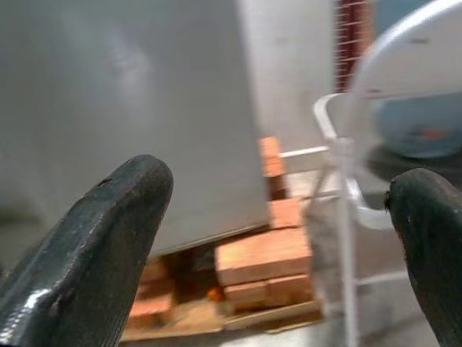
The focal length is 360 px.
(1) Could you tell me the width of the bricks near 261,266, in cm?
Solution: 10.1 centimetres
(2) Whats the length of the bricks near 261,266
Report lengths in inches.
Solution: 8.3 inches
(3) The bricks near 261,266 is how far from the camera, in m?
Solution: 0.808 metres
